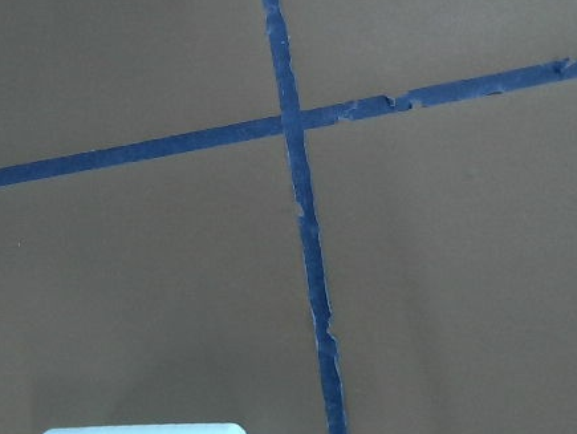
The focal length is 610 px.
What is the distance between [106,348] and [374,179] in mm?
157

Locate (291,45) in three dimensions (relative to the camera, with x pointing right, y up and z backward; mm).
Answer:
(1, 88, -313)

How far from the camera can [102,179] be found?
1.041ft

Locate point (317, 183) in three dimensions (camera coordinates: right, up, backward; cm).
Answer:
(1.4, 1.6, -30.2)

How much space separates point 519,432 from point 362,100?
16.9 centimetres

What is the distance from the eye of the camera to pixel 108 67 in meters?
0.324

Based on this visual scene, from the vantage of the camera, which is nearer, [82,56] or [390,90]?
[390,90]

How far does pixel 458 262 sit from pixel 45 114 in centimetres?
22.6

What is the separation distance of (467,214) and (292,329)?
0.099 m

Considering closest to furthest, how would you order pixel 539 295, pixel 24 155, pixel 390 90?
pixel 539 295 → pixel 390 90 → pixel 24 155

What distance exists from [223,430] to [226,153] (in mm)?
133

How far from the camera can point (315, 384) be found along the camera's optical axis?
29.1 centimetres

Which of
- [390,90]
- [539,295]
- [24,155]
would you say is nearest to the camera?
[539,295]

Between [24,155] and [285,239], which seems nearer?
[285,239]

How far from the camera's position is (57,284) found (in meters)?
0.314

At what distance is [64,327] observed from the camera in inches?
12.22

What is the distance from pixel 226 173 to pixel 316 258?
6.3 cm

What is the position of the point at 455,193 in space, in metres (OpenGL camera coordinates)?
(0.079, 0.011, -0.293)

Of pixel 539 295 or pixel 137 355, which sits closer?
pixel 539 295

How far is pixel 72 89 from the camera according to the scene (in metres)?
0.326

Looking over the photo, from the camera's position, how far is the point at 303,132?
30.6 centimetres

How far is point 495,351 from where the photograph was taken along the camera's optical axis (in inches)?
11.12

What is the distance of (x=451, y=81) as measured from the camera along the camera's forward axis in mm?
300
